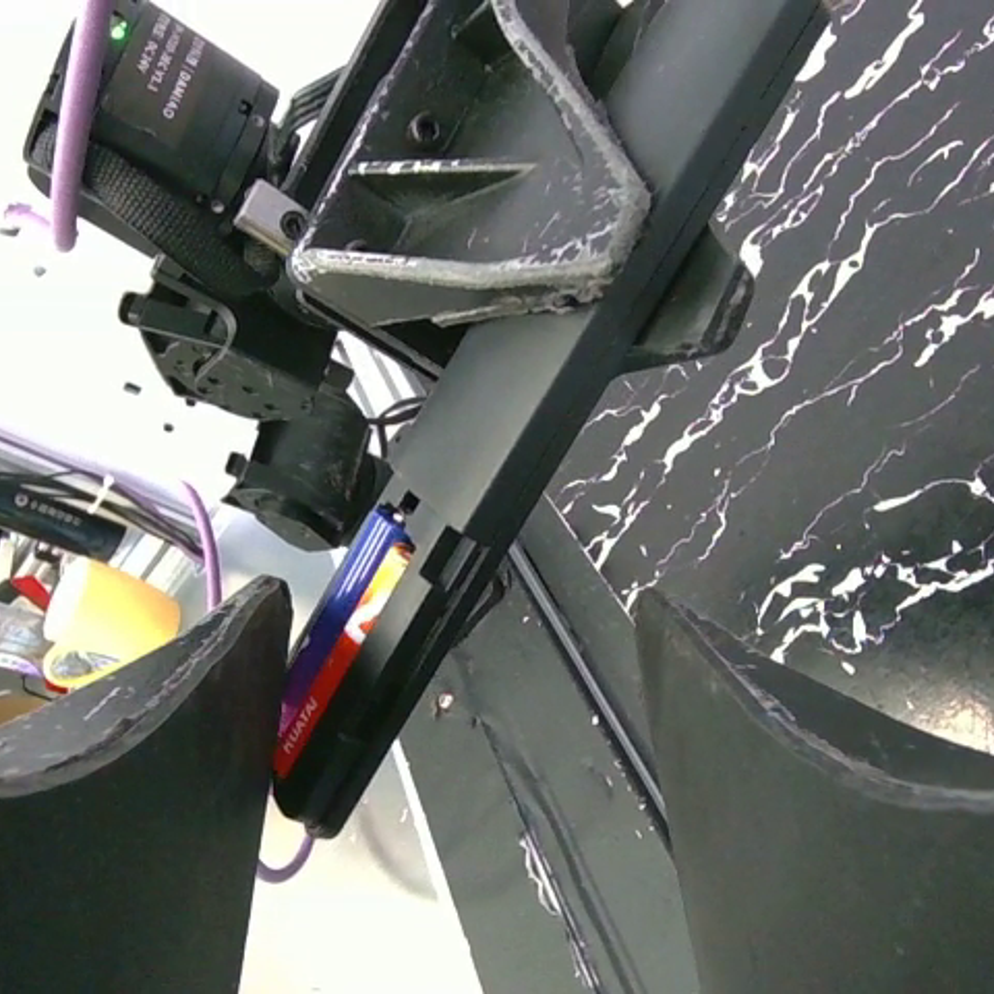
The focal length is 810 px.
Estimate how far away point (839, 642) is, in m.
0.33
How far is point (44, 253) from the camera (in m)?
0.31
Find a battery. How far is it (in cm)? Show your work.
Location: (377, 560)
Opposite edges: (280, 734), (401, 516)
Size in the image = √((401 - 280)² + (734 - 516)²) = 249 px
Physical size ≈ 3.9 cm
Depth = focal length · physical size / size in the image = 810 · 3.9 / 249 = 12.7 cm
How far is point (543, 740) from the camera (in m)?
0.42
